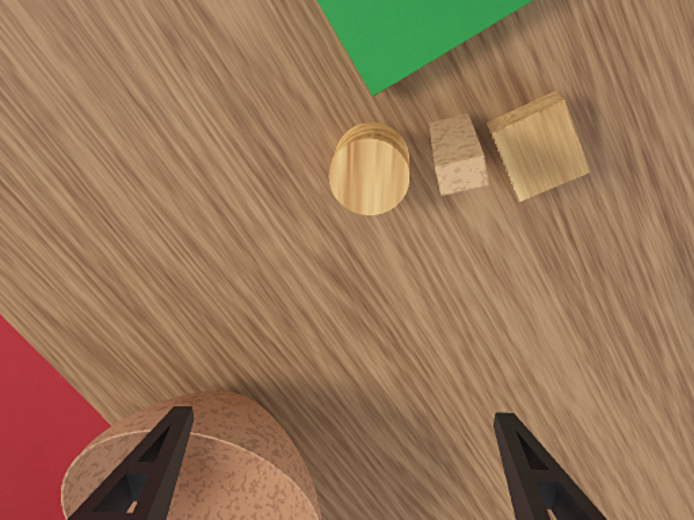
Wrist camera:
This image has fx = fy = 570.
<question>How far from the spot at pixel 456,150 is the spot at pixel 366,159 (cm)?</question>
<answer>4.8</answer>
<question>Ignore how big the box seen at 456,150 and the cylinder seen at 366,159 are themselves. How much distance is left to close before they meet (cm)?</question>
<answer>1.3</answer>
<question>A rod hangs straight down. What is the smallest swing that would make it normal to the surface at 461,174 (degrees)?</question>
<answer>0</answer>
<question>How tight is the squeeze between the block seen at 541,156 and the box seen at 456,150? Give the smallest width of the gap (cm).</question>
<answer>0.8</answer>
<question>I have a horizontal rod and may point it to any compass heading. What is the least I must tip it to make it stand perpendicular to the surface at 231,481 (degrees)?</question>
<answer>39</answer>
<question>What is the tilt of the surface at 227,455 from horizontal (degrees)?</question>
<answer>0</answer>
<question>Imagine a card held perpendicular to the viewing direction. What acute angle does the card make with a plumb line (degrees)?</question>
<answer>61</answer>
